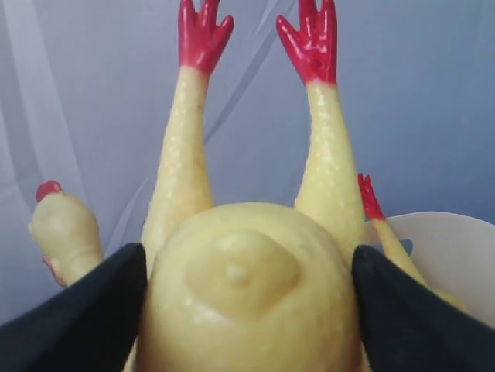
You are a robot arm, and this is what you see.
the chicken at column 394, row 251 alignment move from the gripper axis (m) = right 0.131, down 0.118
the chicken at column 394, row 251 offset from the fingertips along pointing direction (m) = 0.195
